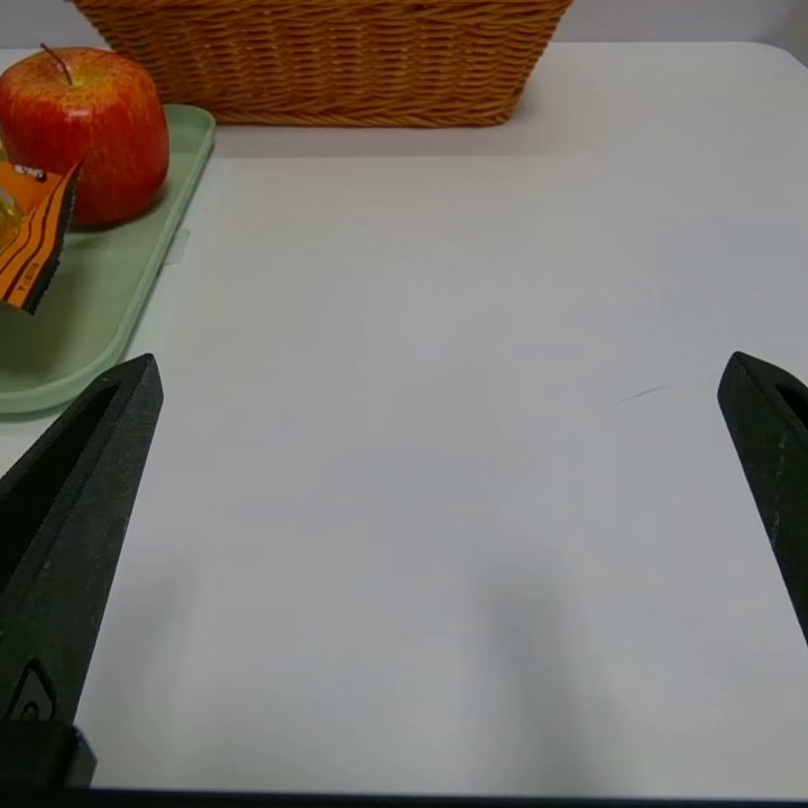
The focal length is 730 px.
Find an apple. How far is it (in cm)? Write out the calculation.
Pixel: (77, 108)
Opposite edges: (55, 50), (116, 222)
Apparent span = √((116 − 55)² + (222 − 50)²) = 182 px
Real span ≈ 8.0 cm
Distance from the camera = focal length × real span / apparent span = 730 × 8.0 / 182 = 32.1 cm
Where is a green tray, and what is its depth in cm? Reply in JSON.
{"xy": [12, 363], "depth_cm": 27.9}
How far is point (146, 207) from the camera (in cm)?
37.1
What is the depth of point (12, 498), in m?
0.09
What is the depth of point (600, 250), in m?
0.34
